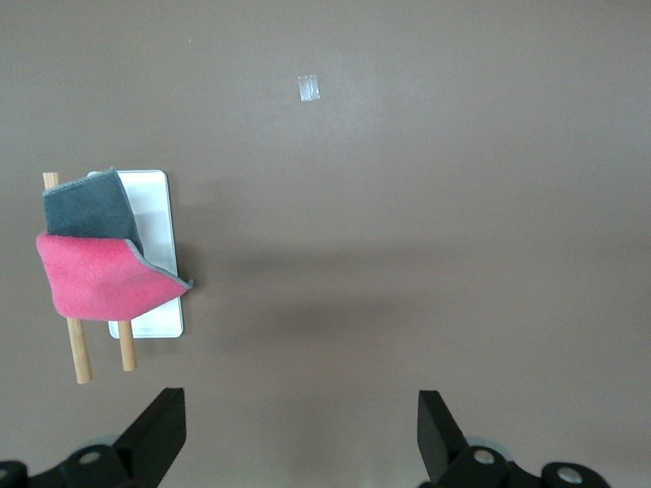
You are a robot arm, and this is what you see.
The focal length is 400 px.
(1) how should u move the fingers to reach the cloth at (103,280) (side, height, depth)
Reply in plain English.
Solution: About 23.6 cm left, 0.5 cm up and 26.3 cm forward.
